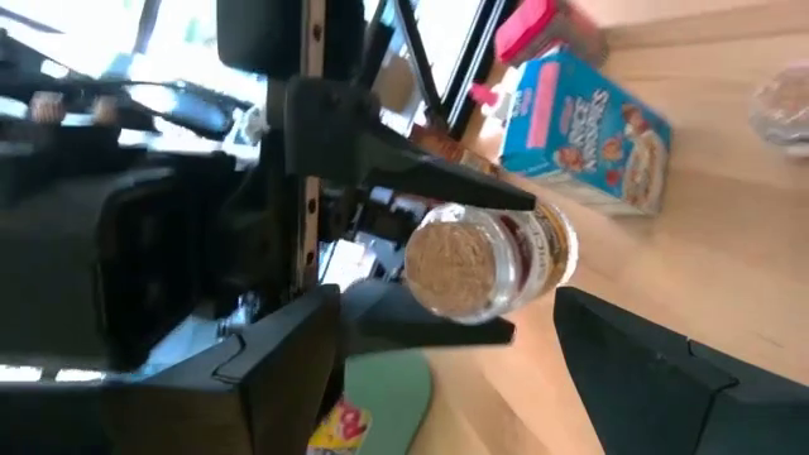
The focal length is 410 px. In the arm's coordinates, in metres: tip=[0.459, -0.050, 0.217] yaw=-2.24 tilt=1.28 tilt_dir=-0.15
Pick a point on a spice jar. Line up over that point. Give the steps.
Spice jar: pixel (489, 257)
Spot straight below the gripper: right of the picture
Error right in the picture ≈ 0.005 m (measured in the arm's xy plane; from this camera angle, the point appears left of the landing spot)
Error up in the picture ≈ 0.016 m
Picture right, in the arm's axes = (cos(yaw), sin(yaw)) = (cos(-2.24), sin(-2.24)) = (-0.620, -0.784)
Picture up, in the arm's axes = (-sin(yaw), cos(yaw)) = (0.784, -0.620)
Move = error right · picture right + error up · picture up = 0.005 · (-0.620, -0.784) + 0.016 · (0.784, -0.620) = (0.009, -0.014) m
New position = tip + move = (0.459, -0.050) + (0.009, -0.014) = (0.468, -0.064) m
Distance to move = √(0.009² + (-0.014)²) = 0.017 m
Lined up to begin with (within 0.02 m)? 0.017 < 0.02, so yes
